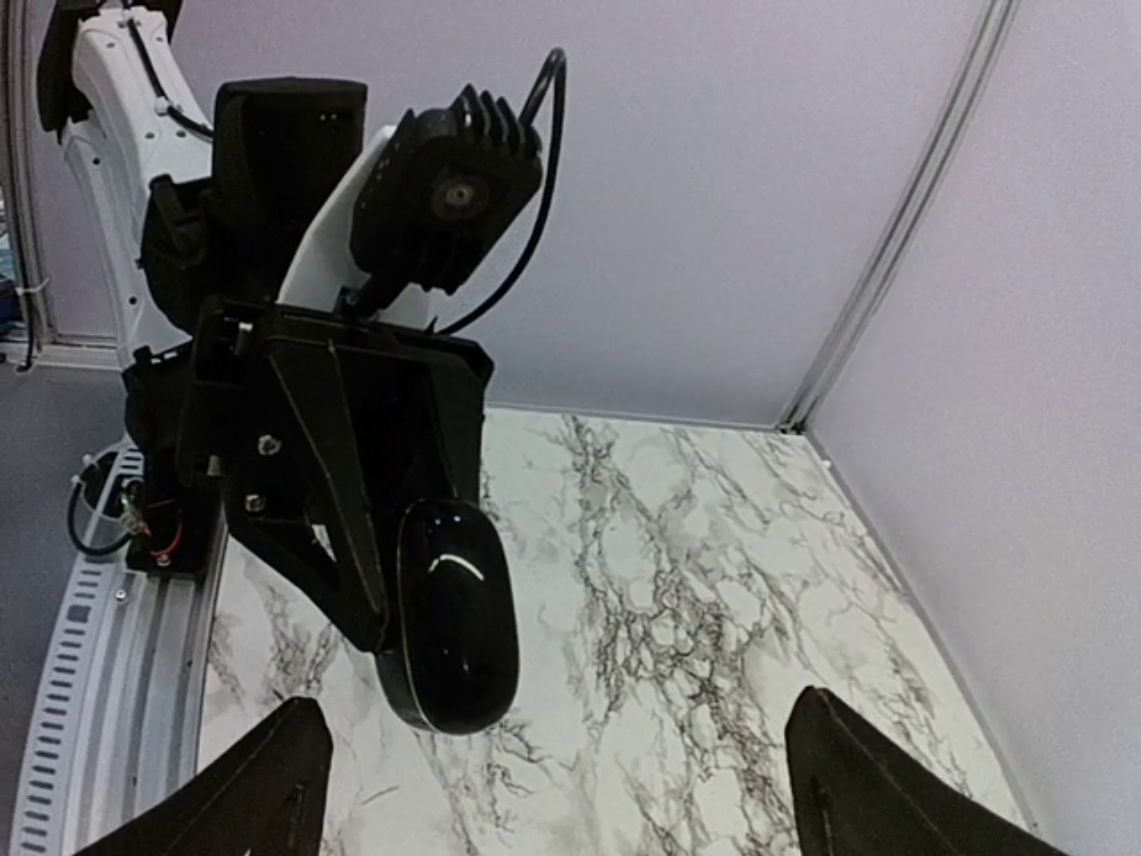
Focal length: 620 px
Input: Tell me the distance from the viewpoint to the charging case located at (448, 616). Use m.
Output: 0.116
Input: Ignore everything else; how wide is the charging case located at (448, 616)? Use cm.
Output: 2.4
